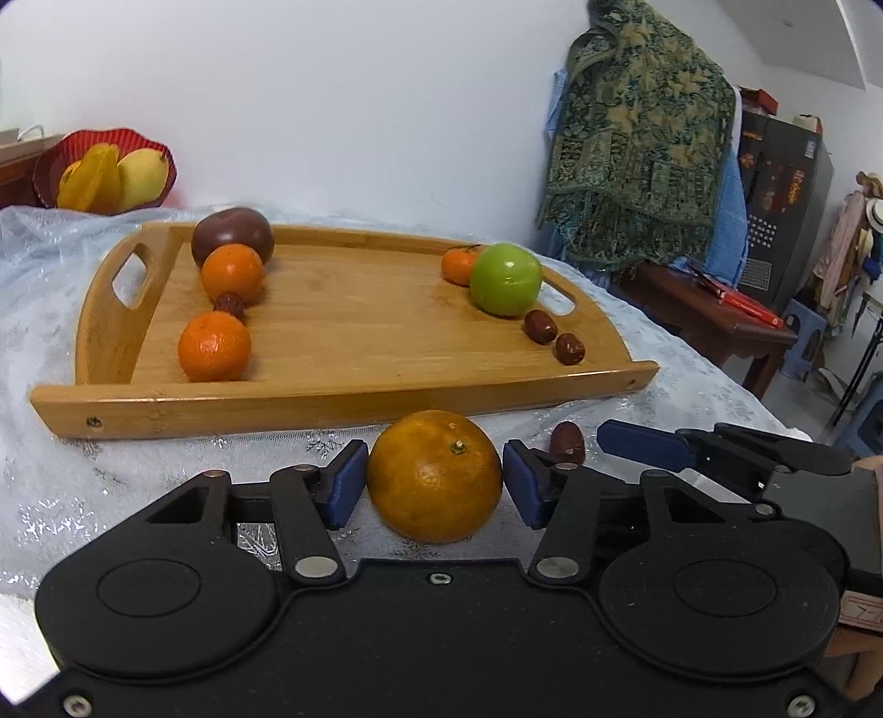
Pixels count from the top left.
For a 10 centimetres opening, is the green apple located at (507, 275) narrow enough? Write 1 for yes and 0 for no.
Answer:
1
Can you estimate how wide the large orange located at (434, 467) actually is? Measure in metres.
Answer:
0.045 metres
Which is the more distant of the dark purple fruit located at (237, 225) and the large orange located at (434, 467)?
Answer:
the dark purple fruit
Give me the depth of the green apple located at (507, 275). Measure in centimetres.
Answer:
31.3 centimetres
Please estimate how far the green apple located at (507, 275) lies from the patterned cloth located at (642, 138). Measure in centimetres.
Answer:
71.0 centimetres
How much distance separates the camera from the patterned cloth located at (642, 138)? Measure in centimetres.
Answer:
74.3 centimetres
